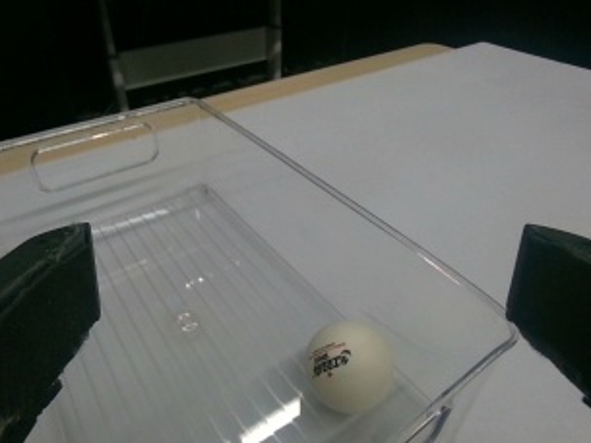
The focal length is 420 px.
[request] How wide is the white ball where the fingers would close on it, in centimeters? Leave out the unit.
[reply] 3.7
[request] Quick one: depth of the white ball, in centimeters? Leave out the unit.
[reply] 17.8
